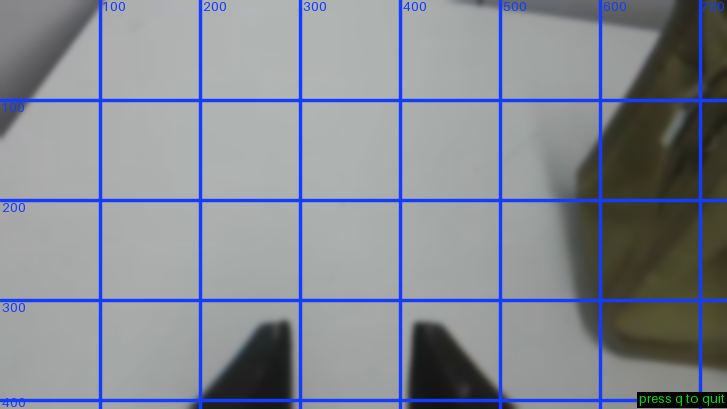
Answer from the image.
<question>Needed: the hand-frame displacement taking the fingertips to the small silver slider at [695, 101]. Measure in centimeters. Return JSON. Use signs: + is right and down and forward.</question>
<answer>{"right_cm": 19.0, "down_cm": -0.3, "forward_cm": 24.4}</answer>
